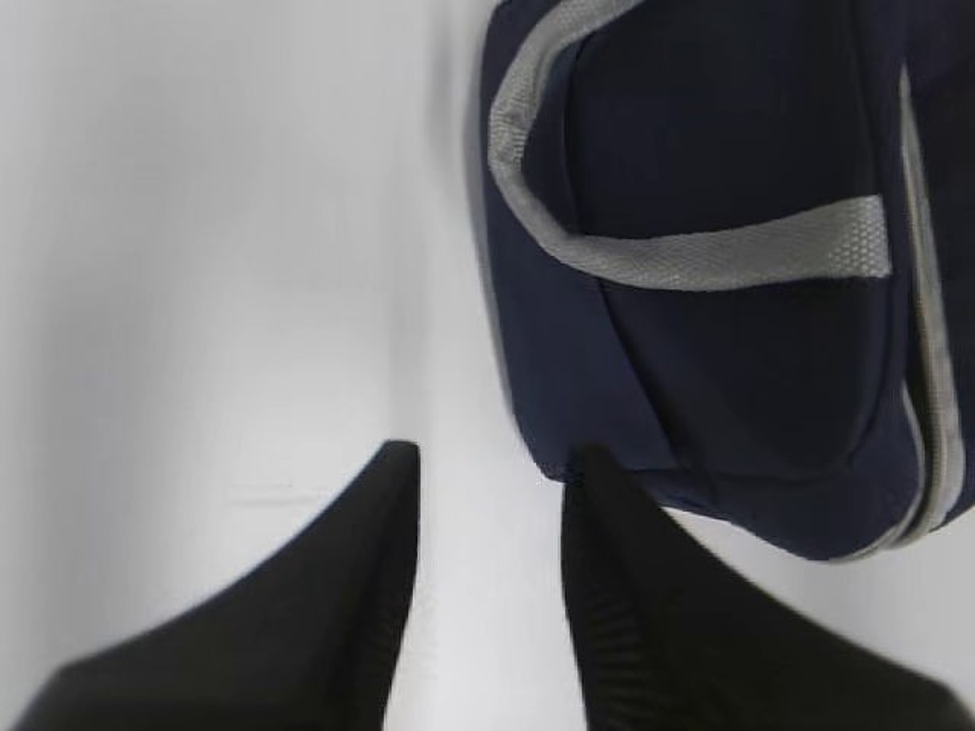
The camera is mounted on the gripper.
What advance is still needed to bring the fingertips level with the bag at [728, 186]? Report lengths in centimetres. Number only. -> 12.4
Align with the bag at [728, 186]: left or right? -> right
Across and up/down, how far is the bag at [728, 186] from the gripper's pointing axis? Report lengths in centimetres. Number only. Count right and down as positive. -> 6.7, -3.9
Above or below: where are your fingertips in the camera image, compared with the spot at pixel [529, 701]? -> above
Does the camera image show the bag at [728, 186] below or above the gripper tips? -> above
